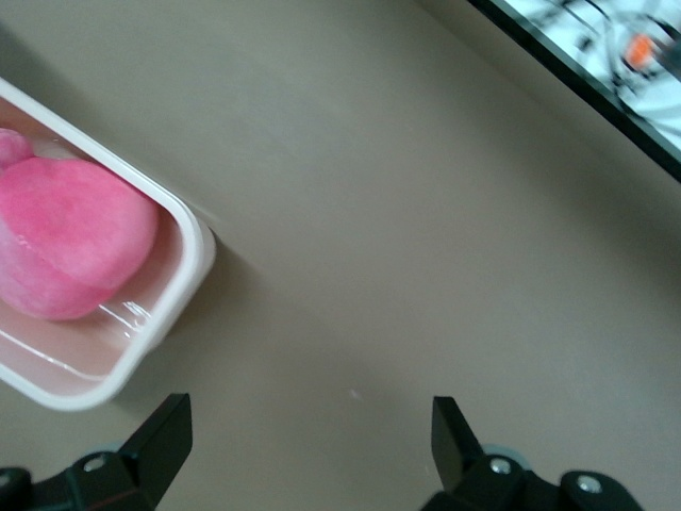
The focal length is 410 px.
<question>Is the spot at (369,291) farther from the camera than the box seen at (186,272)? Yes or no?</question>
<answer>yes</answer>
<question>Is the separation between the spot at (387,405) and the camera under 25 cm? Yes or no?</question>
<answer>no</answer>
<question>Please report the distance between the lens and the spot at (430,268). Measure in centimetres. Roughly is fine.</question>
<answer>53 cm from the camera.</answer>
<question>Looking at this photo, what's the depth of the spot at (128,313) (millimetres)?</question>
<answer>It's roughly 518 mm from the lens.</answer>
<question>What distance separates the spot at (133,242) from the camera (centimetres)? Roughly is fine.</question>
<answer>I'd estimate 42 cm.</answer>
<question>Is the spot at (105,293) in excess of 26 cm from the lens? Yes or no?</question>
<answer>yes</answer>
